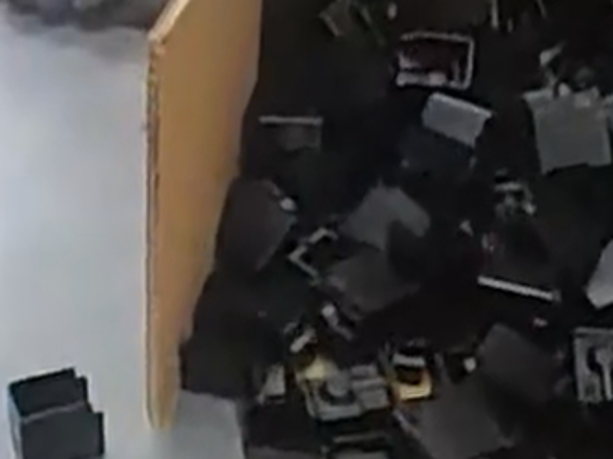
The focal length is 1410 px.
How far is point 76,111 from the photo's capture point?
37.02 inches

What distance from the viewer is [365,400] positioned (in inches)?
25.29

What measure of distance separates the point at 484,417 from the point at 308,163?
0.18 m

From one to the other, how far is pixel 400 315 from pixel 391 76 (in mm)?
169

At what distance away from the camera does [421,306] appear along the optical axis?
26.90 inches

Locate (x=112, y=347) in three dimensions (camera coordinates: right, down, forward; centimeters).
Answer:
(-9.6, 5.8, 69.9)

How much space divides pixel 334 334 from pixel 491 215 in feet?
0.35

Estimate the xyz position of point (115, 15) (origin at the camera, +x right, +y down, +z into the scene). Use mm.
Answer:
(-136, -152, 1010)

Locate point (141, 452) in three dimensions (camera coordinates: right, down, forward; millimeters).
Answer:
(-77, 104, 659)

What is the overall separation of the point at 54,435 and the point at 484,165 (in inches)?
10.01

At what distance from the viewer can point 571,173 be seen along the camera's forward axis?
708 millimetres

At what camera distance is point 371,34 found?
0.79m

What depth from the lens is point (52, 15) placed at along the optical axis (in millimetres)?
1022

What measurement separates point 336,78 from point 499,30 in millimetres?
98

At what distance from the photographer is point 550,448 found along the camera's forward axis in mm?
606

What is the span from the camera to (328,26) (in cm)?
79.3

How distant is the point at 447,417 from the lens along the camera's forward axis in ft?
2.11
